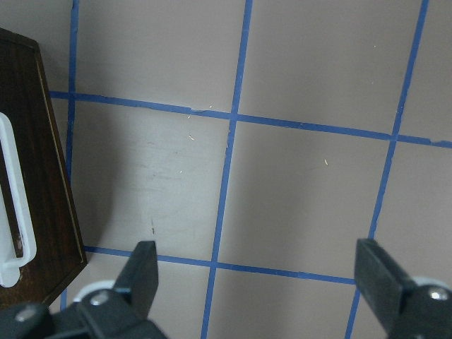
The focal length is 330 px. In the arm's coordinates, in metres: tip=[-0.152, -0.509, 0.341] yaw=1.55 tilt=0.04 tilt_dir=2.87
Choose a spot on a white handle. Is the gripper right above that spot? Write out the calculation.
White handle: pixel (10, 264)
Where the gripper would land: (242, 156)
Offset right in the image: about -0.248 m
Offset up in the image: about -0.088 m
Image right, in the arm's axes = (cos(yaw), sin(yaw)) = (cos(1.55), sin(1.55)) = (0.021, 1.000)
Image up, in the arm's axes = (-sin(yaw), cos(yaw)) = (-1.000, 0.021)
Move = offset right * image right + offset up * image up = -0.248 * (0.021, 1.000) + (-0.088) * (-1.000, 0.021) = (0.083, -0.250) m
Goal = tip + move = (-0.152, -0.509) + (0.083, -0.250) = (-0.069, -0.759) m
Distance to move = sqrt(0.083^2 + (-0.250)^2) = 0.263 m
Lined up (within 0.02 m)? 0.263 >= 0.02, so no
